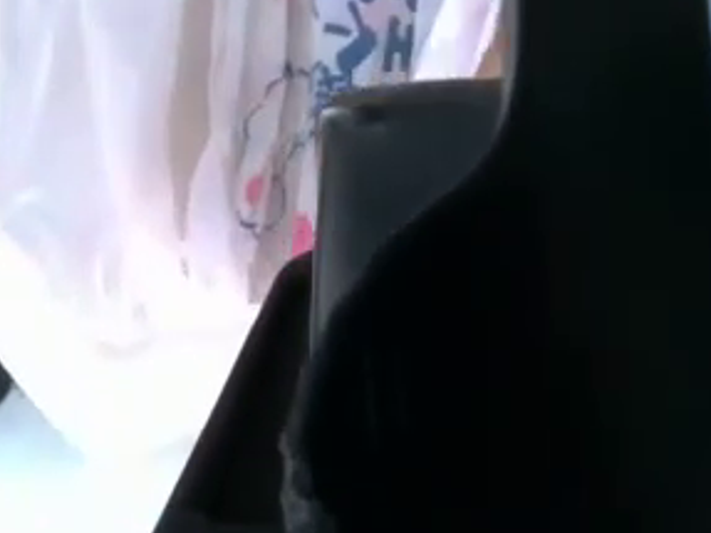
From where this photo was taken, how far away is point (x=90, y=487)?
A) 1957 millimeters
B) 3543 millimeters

A

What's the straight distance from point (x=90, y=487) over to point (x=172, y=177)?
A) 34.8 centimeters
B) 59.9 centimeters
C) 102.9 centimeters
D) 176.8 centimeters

D

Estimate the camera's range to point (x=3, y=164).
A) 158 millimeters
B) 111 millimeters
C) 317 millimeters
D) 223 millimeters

C

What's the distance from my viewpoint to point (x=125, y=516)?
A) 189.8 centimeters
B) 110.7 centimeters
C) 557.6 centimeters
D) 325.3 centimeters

A

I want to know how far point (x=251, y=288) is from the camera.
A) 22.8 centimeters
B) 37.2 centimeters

B

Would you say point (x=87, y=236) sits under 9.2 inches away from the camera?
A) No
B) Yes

A

